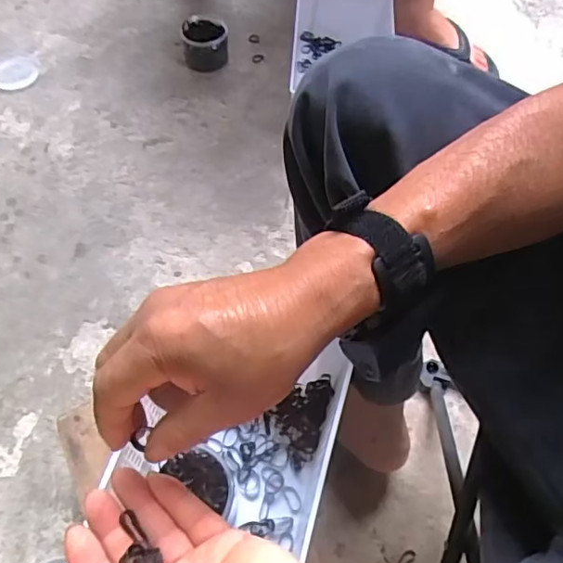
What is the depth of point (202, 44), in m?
0.983
